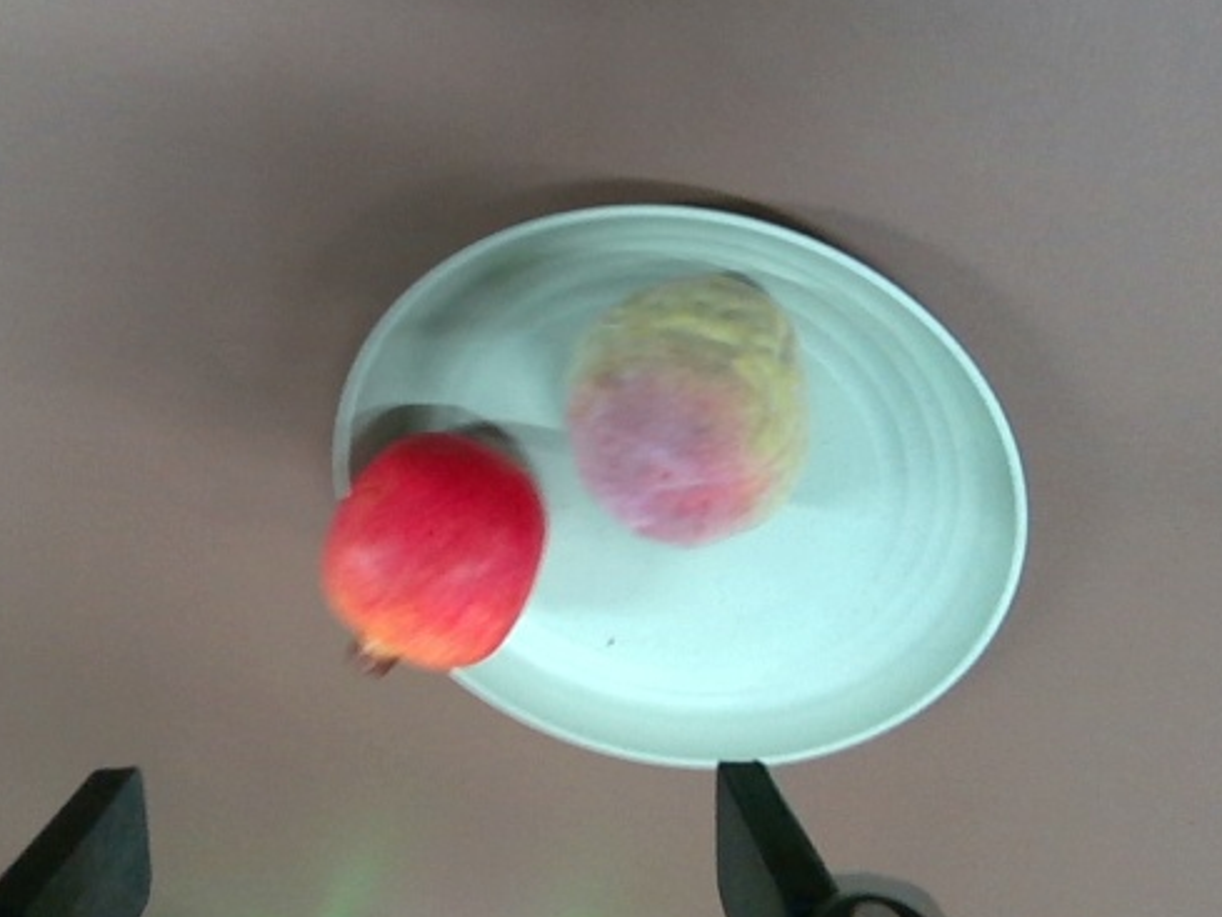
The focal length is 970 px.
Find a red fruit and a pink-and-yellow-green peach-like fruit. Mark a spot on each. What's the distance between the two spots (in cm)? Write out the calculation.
Red fruit: at (436, 535), depth ≈ 30.1 cm
Pink-and-yellow-green peach-like fruit: at (685, 393), depth ≈ 25.6 cm
Gap across the image ≈ 8.1 cm
Depth gap = 30.1 − 25.6 = 4.5 cm
Straight-line distance = √(gap across the image² + depth gap²) = √(8.1² + 4.5²) = 9.3 cm
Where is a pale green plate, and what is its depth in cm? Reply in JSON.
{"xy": [780, 643], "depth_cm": 35.6}
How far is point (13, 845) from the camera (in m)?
0.640
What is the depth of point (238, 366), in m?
0.373
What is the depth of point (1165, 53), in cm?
23.5
